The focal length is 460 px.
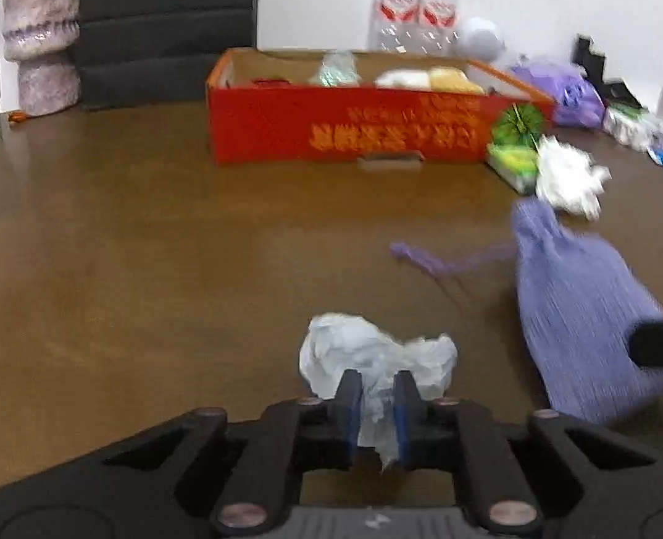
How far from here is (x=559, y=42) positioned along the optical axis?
27.44 inches

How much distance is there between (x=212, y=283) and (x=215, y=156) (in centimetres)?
17.3

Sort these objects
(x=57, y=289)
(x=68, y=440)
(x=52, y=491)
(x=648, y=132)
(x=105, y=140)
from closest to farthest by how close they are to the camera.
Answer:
(x=52, y=491)
(x=68, y=440)
(x=57, y=289)
(x=105, y=140)
(x=648, y=132)

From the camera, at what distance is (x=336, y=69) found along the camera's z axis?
51.6 cm

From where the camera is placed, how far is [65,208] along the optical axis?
1.067 feet

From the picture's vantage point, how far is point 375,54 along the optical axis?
21.82 inches

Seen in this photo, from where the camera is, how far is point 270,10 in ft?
2.088

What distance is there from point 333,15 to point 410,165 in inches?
15.69

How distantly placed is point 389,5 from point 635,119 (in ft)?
1.385

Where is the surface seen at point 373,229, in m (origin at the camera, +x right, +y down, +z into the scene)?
(0.028, -0.027, 0.310)

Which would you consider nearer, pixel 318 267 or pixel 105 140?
pixel 318 267

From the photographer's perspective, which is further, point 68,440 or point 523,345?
point 523,345

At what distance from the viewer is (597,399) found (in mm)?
171

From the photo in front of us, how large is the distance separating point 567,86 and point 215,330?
61.7cm

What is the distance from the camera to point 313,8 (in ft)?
2.104

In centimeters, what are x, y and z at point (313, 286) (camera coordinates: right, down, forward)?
(-1.0, 0.9, 25.7)

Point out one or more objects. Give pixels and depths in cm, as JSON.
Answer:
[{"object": "purple drawstring pouch", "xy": [579, 310], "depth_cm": 19.4}, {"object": "crumpled white tissue", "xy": [376, 356], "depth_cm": 15.1}, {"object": "brown table", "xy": [135, 254], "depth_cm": 27.5}]

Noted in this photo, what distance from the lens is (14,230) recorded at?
0.299m
